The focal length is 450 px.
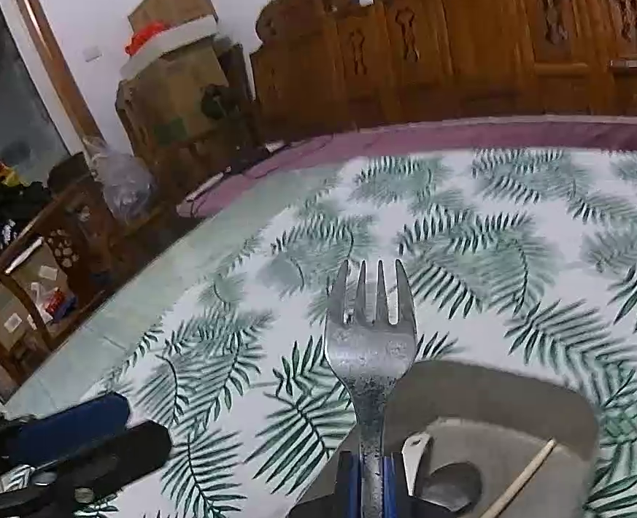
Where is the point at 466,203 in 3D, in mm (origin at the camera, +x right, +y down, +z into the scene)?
(178, -72, 528)

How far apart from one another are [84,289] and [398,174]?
927mm

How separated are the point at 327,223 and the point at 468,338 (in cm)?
33.9

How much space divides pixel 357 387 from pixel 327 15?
1727mm

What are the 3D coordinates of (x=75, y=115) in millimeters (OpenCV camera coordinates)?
(-1205, -769, 1935)

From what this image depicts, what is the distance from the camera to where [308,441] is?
0.987 feet

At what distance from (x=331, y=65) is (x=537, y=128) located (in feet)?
2.869

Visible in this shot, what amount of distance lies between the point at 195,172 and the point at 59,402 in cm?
140.2

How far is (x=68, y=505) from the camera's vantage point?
105mm

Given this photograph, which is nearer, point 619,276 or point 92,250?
point 619,276

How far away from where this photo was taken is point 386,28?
4.599ft

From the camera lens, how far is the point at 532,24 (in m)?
1.060

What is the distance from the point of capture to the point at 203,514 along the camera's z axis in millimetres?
277

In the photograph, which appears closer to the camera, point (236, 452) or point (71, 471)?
point (71, 471)

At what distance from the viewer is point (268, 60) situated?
6.018 feet

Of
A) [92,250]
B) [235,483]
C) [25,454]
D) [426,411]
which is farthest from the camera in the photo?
[92,250]

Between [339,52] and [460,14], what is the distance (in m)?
0.502

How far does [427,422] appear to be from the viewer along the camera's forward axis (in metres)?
0.264

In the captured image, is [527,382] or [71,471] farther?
[527,382]

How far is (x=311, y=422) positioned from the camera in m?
0.317

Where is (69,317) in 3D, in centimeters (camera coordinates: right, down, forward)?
(-74.1, 13.3, 118.3)

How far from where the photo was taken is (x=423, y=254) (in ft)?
1.515

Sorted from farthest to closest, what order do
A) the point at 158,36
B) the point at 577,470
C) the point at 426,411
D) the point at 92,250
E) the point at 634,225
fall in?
the point at 158,36, the point at 92,250, the point at 634,225, the point at 426,411, the point at 577,470
